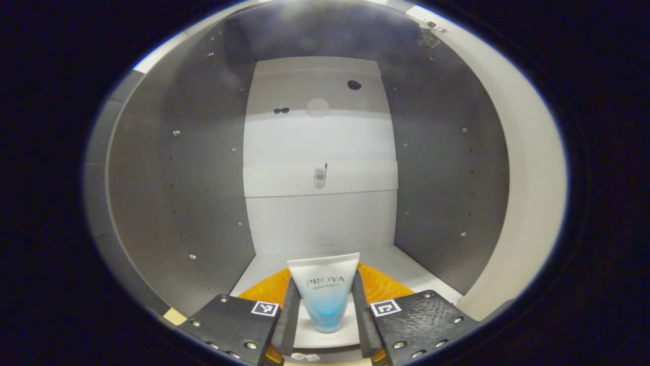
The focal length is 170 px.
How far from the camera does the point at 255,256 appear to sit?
1.132 feet

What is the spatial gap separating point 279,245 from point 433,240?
338 millimetres

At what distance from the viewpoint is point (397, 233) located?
1.237 feet

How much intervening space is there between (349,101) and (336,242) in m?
0.40

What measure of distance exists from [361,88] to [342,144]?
19.7 centimetres

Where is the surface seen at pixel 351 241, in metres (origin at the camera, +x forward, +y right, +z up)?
(0.374, 0.067, -0.159)

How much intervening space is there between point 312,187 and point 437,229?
0.28 meters

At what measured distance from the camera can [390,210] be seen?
15.08 inches

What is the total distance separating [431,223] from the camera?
0.25m

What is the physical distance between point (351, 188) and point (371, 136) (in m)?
0.15

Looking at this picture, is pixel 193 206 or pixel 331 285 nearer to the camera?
pixel 331 285

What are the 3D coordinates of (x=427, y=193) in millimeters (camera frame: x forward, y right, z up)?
(264, 198, -20)

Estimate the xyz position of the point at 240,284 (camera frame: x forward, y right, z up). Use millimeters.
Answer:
(225, -161, -219)

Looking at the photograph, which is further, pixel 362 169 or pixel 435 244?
pixel 362 169

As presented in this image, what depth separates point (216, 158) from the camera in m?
0.23

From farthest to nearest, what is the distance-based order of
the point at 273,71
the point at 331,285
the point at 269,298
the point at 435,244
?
the point at 273,71, the point at 435,244, the point at 331,285, the point at 269,298

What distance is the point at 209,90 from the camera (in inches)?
6.64

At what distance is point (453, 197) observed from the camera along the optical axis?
0.639ft

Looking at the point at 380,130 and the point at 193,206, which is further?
the point at 380,130

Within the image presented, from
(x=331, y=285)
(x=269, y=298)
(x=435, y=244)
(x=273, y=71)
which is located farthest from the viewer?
(x=273, y=71)

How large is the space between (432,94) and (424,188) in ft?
0.67

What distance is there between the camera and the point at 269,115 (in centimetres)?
33.3

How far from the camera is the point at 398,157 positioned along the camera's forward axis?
368 millimetres
